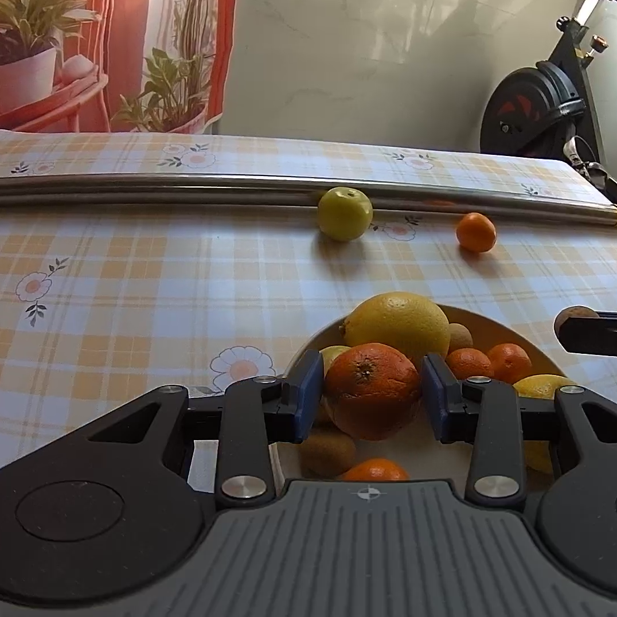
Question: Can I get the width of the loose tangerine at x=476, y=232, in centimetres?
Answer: Somewhere near 3.7 cm.

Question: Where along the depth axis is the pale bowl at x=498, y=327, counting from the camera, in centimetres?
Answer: It's 28.8 cm away.

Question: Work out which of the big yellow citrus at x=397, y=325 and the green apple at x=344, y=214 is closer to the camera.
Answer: the big yellow citrus

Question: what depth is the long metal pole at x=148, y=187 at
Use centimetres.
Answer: Close to 33.5 cm.

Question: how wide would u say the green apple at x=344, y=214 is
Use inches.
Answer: About 1.8 in, judging by the image.

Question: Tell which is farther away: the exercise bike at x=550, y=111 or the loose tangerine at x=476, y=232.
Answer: That's the exercise bike.

